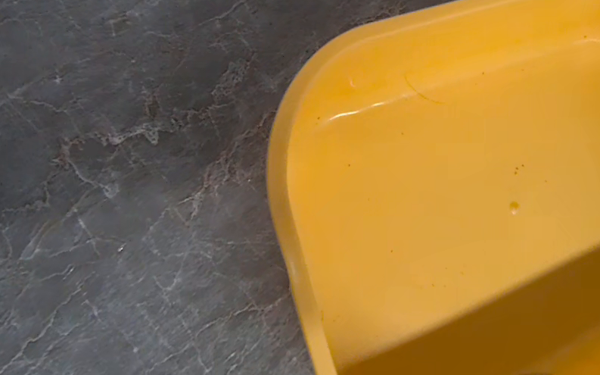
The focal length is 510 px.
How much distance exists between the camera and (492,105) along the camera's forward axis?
24.3 cm

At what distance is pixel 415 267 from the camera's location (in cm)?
22.7

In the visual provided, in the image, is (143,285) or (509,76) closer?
(143,285)

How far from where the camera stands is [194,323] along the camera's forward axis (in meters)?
0.209

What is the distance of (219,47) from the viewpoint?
22.1cm

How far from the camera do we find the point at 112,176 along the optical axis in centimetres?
20.7

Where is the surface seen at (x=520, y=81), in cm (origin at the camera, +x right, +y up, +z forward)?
(11.4, 5.1, 24.8)

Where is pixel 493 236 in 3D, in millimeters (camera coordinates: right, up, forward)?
(93, -21, 237)

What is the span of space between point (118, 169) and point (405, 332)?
0.135 meters

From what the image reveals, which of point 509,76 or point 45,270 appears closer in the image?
point 45,270

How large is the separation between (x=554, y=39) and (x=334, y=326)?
0.575 feet

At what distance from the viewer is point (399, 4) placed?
24.2 cm

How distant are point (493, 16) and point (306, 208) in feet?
0.348

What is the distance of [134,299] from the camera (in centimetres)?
20.6

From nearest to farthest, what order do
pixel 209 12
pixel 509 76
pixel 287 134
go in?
pixel 287 134
pixel 209 12
pixel 509 76

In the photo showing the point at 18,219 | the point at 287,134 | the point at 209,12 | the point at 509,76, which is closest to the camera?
the point at 287,134

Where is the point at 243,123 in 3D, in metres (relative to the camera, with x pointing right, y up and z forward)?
(-0.023, 0.027, 0.220)

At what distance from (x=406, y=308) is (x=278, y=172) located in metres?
0.102

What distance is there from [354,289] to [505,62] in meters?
0.131

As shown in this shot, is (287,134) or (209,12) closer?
(287,134)

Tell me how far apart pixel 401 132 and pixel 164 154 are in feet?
0.342

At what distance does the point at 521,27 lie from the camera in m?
0.216

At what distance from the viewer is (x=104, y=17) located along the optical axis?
0.695 ft
